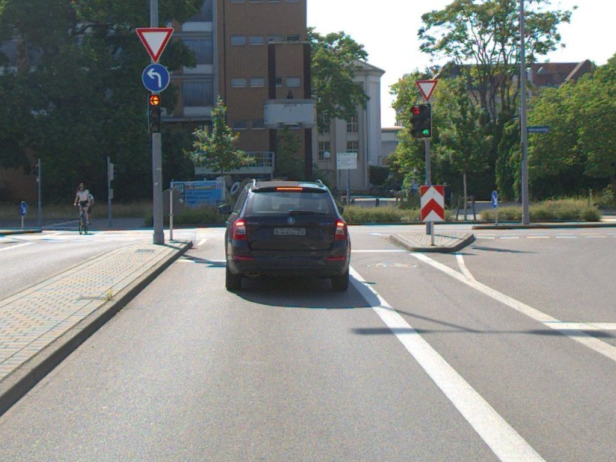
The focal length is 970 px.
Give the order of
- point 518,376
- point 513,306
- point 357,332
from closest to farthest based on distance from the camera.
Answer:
point 518,376, point 357,332, point 513,306

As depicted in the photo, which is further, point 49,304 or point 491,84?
point 491,84

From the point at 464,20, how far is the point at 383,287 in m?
65.3

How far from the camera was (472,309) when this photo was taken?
38.8ft

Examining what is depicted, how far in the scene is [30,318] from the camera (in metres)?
9.79

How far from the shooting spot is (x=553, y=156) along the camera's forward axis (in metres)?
53.6

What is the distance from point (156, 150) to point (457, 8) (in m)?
26.8

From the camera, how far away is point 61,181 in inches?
2313

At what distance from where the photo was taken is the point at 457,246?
2173 centimetres

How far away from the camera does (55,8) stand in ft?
191

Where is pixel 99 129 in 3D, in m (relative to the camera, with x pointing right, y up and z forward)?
(-12.65, 5.86, 58.58)

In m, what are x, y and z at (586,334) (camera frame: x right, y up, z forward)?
(2.80, -0.99, 9.90)

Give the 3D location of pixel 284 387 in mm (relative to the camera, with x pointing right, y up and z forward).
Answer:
(-177, -1104, 7267)

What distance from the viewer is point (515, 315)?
36.8 feet

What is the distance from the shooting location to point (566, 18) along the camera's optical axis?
75.5m

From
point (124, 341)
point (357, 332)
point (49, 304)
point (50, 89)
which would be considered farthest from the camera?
point (50, 89)

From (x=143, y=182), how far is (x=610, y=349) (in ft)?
195

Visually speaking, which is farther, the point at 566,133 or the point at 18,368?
the point at 566,133

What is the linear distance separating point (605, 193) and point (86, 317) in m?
50.1

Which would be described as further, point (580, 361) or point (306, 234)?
point (306, 234)

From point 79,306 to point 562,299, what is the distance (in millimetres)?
6183

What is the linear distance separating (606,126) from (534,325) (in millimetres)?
42839

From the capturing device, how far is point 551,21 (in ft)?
248
